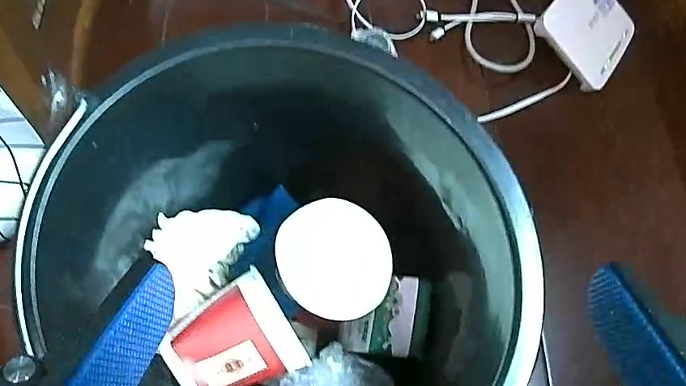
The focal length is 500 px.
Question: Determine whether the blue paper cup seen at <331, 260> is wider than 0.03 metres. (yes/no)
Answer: Yes

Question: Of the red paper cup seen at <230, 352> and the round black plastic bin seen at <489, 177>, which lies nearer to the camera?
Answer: The round black plastic bin

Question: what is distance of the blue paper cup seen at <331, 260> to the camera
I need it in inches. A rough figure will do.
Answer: 11 inches

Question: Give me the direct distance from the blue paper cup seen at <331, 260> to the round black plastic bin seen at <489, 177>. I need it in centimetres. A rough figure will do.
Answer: 12 centimetres

